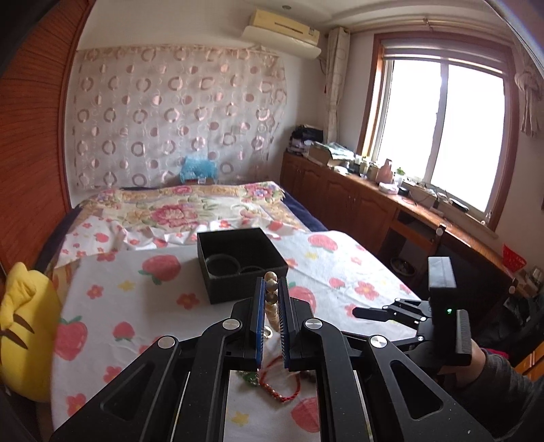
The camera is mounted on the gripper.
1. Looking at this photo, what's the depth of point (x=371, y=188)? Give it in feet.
roughly 5 ft
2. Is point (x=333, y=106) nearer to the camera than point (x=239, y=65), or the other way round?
point (x=239, y=65)
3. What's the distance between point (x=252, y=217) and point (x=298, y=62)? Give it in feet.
roughly 7 ft
